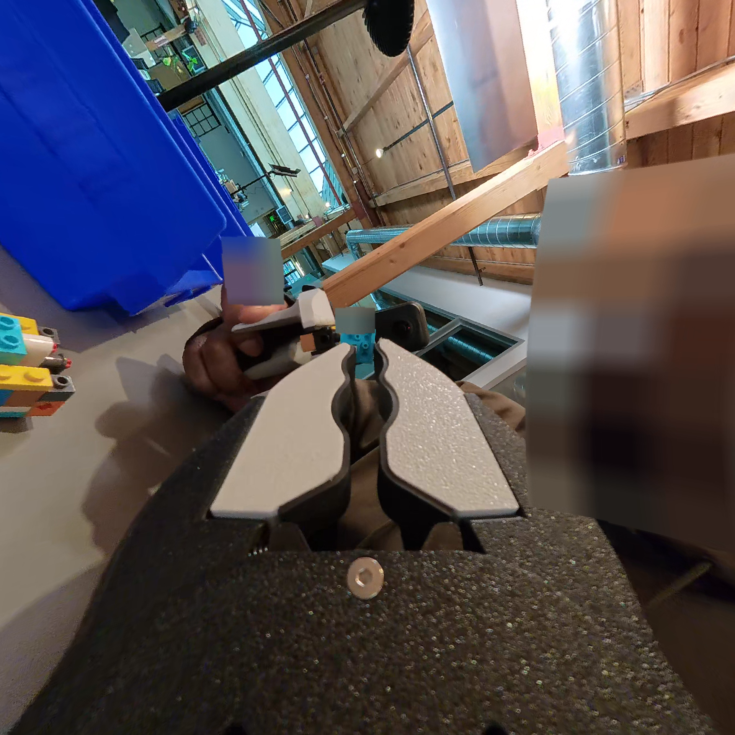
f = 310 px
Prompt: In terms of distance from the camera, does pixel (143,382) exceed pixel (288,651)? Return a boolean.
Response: true

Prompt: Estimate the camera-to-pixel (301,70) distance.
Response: roughly 4.857 meters

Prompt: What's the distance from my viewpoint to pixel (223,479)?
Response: roughly 0.070 meters

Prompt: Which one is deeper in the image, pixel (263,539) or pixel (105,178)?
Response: pixel (105,178)

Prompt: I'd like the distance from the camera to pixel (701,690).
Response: roughly 0.175 meters

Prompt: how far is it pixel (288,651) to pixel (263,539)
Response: roughly 0.022 meters

